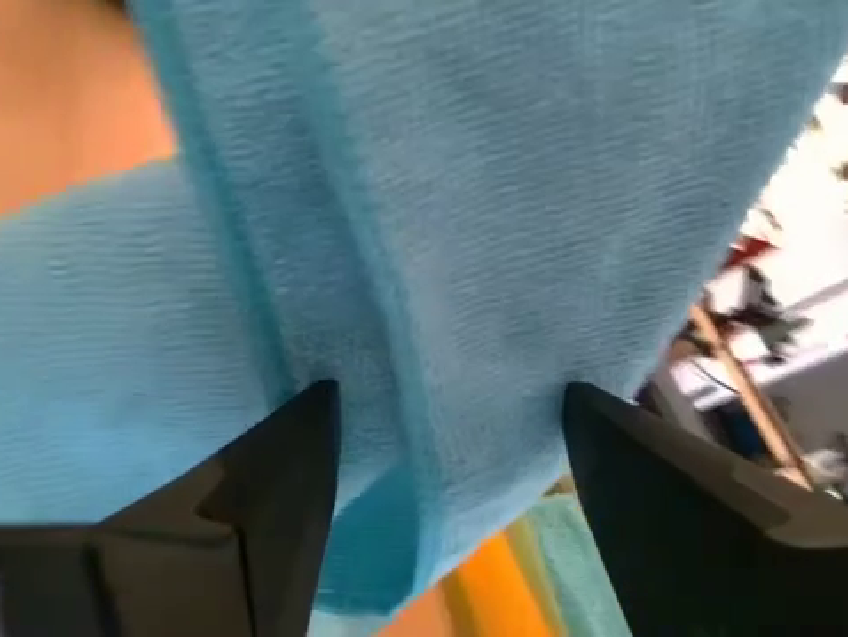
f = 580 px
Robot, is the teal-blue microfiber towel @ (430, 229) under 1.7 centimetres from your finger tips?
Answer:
no
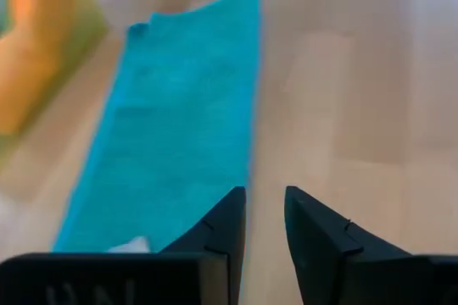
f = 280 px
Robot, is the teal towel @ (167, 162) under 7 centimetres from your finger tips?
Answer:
no
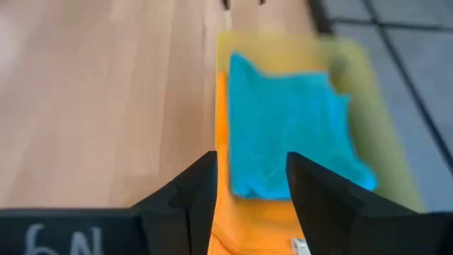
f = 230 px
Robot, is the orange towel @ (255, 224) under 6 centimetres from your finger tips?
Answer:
no
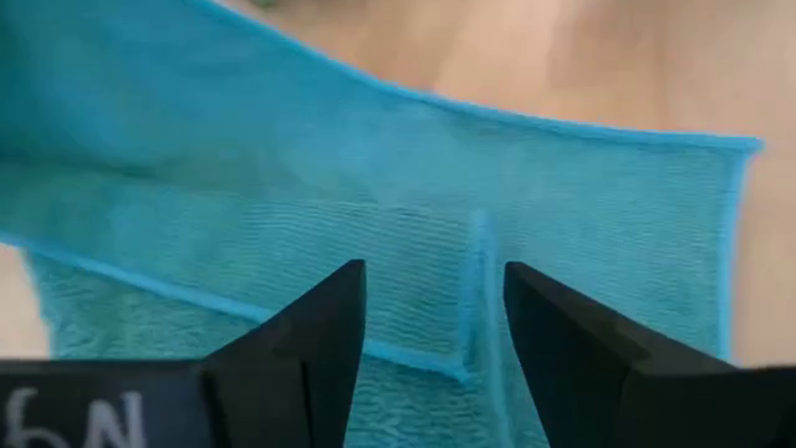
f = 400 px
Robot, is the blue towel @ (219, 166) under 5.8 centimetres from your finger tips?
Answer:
no
